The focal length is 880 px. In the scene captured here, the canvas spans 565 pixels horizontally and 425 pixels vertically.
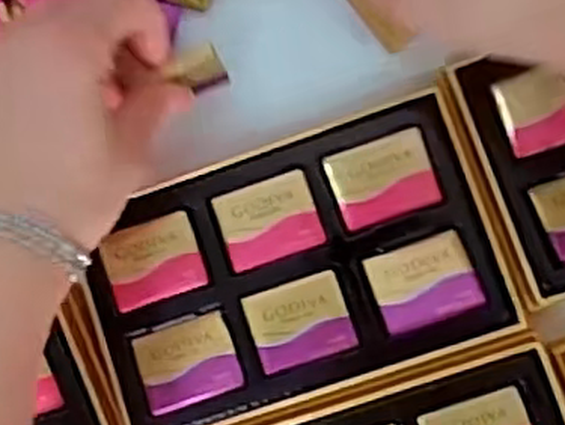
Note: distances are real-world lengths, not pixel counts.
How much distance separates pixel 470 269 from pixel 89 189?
0.151m

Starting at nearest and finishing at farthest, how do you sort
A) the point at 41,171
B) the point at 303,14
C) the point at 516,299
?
1. the point at 41,171
2. the point at 516,299
3. the point at 303,14

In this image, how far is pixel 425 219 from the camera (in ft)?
1.153

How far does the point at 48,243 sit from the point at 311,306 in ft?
0.383

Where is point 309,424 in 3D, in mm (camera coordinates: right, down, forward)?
(11, 83, 350)

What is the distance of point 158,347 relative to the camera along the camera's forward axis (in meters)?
0.357

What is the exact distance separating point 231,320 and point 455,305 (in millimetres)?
88

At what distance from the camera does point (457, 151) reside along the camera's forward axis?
0.351m

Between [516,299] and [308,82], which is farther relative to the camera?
[308,82]

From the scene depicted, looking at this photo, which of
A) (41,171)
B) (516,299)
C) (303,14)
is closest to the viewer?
(41,171)

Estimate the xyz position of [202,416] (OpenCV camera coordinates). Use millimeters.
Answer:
(-32, 81, 352)

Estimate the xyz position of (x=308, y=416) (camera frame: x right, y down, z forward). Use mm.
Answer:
(10, 80, 350)

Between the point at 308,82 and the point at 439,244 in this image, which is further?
the point at 308,82

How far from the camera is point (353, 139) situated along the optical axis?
1.160 ft

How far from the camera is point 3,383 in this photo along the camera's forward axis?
26.7 centimetres

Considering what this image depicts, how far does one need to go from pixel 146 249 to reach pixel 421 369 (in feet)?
0.392

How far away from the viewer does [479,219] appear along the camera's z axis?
0.348 metres

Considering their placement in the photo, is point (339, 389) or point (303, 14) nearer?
point (339, 389)

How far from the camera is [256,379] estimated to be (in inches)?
13.83

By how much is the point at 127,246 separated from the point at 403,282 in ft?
0.370

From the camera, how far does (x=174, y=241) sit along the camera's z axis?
0.359 m

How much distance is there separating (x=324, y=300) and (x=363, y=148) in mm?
63

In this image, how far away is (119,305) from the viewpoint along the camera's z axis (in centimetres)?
35.6
